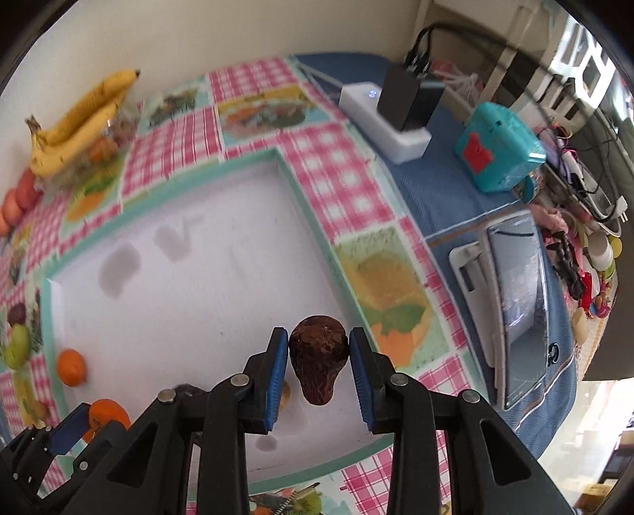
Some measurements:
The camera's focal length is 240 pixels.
Q: How far does the wrinkled dark brown fruit at (319, 362) lie from the point of view of this shot?
A: The wrinkled dark brown fruit at (319, 362) appears at a camera distance of 4.4 inches.
Q: How far is the surface at (369, 456) from the wrinkled dark brown fruit at (319, 362)?
A: The Euclidean distance from the surface at (369, 456) to the wrinkled dark brown fruit at (319, 362) measures 3.0 inches.
Q: What's the distance to the surface at (167, 293) from the camera position?
A: From where the picture was taken, the surface at (167, 293) is about 6.6 inches away.
Q: Distance of the surface at (464, 276) from the lens?
A: The depth of the surface at (464, 276) is 7.3 inches.
Q: Could you estimate how far the surface at (302, 299) is from the camera?
A: The estimated depth of the surface at (302, 299) from the camera is 6.8 inches.
Q: I need to know if the surface at (337, 308) is closer than 4.2 inches to the camera. True or false?
A: False.
Q: Let me check the distance from the surface at (464, 276) to the surface at (167, 293).
A: The distance from the surface at (464, 276) to the surface at (167, 293) is 9.9 inches.
